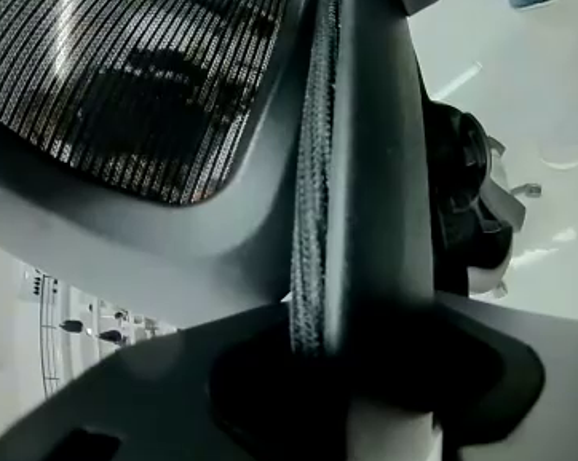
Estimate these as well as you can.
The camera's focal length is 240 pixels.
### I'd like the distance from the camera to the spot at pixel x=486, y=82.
~70.8 centimeters

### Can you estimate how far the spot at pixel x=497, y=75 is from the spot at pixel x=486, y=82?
~6.3 centimeters

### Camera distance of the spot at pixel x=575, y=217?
~51.8 centimeters

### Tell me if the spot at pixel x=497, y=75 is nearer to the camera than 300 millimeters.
no

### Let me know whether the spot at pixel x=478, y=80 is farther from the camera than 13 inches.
yes

